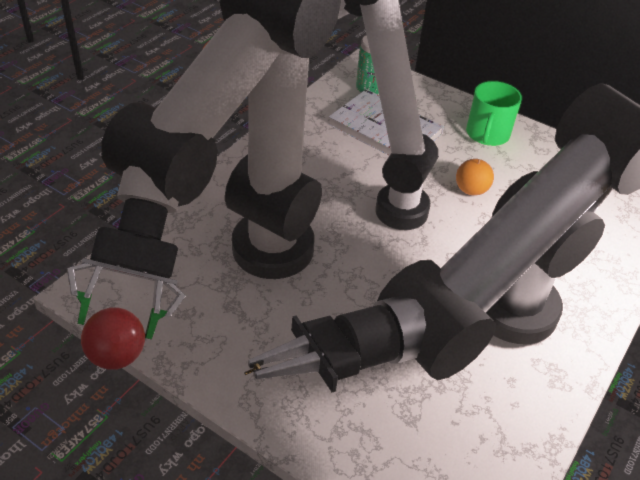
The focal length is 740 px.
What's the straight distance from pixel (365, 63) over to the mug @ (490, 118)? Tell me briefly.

0.28 metres or so.

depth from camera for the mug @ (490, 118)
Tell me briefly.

Around 1.39 metres.

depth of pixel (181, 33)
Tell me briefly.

It's roughly 3.30 metres from the lens.

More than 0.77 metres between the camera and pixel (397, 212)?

yes

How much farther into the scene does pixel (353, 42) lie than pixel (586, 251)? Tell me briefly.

Just about 2.30 metres.

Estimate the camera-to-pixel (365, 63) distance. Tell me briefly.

The camera is 1.50 metres from pixel (365, 63).

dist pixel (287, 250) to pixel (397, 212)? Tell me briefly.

About 0.21 metres.

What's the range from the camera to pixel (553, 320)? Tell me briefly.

1.11 metres or so.

